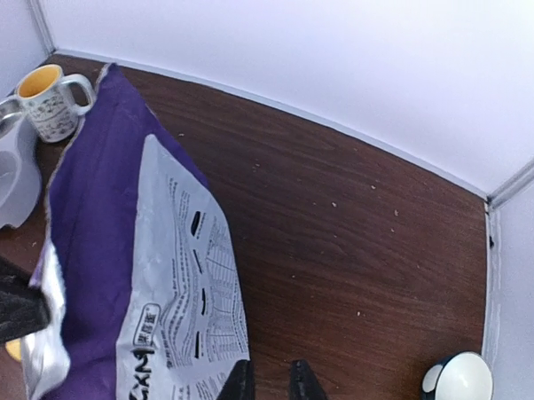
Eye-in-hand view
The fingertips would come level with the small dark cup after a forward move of thirteen centimetres.
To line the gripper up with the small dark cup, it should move twenty-six centimetres to the right and twenty-five centimetres down.
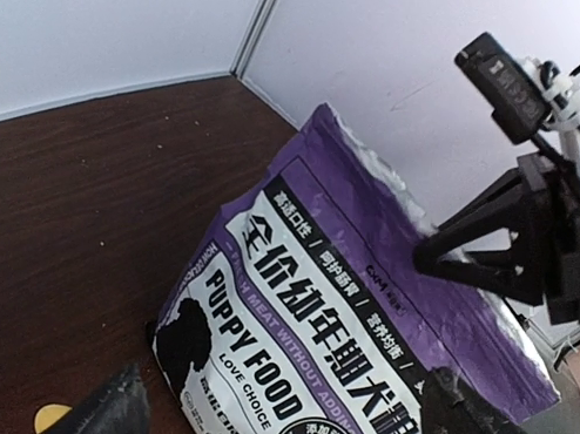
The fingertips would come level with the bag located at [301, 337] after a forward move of fourteen centimetres.
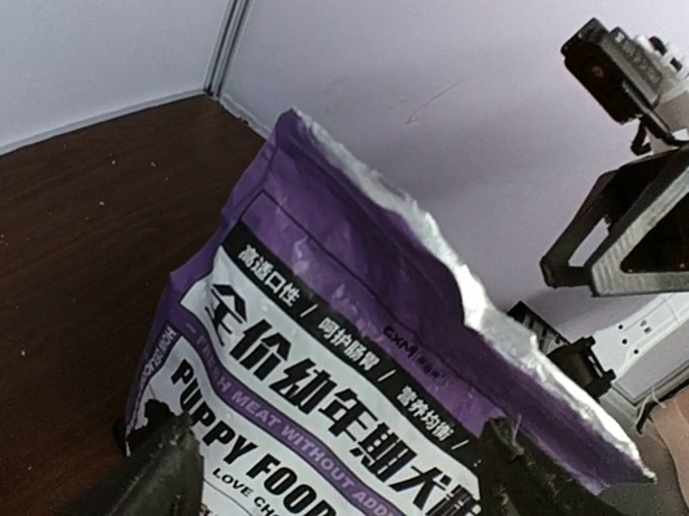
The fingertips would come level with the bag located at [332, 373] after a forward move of nine centimetres.
